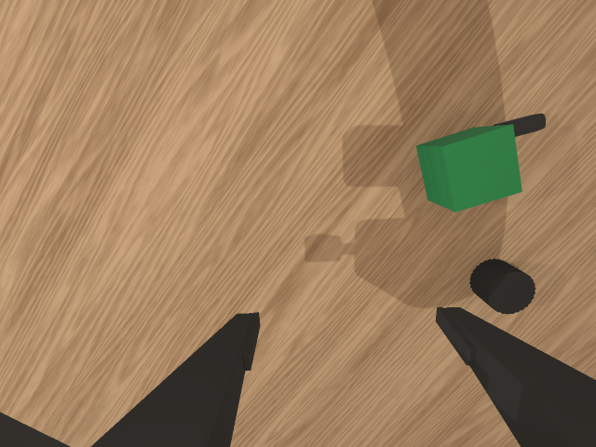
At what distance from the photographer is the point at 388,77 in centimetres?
25.6

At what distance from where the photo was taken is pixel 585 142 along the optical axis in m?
0.271

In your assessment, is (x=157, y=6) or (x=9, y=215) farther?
(x=9, y=215)

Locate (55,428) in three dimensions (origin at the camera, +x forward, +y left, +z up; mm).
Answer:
(342, 266, -225)

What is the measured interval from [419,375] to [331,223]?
19.4 centimetres

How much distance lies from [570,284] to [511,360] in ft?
0.985

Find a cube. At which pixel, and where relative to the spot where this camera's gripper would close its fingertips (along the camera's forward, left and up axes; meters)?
(470, 167), offset (0.101, -0.105, 0.078)

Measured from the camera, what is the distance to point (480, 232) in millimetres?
291

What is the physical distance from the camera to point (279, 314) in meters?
0.310

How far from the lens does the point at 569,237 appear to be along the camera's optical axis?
0.963 ft

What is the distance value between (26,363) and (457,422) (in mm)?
464

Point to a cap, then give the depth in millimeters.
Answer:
(502,286), 272 millimeters

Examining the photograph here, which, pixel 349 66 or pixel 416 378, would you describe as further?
pixel 416 378

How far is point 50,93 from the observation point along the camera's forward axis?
0.256m

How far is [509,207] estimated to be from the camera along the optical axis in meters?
0.285

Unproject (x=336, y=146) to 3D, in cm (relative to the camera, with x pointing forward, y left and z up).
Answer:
(27.0, -3.3, 6.6)

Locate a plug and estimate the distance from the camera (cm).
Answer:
(526,124), 25.5 cm

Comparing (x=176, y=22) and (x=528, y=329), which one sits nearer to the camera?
(x=176, y=22)

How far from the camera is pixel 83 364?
0.322 meters

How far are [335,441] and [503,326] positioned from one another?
0.221 meters
